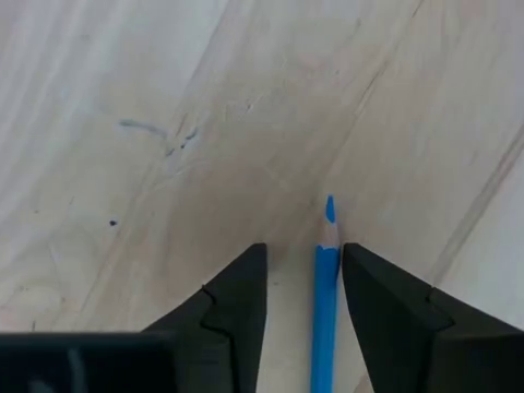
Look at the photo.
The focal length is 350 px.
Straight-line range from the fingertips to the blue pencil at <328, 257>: 0.3 inches.
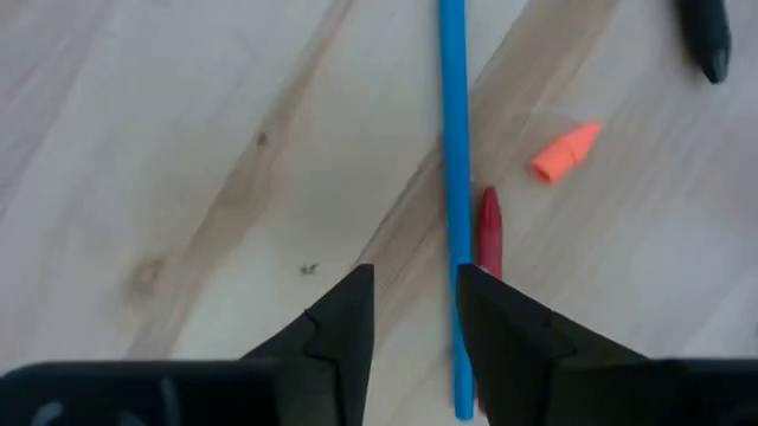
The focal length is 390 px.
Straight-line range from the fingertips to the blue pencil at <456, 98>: 2.2 inches.
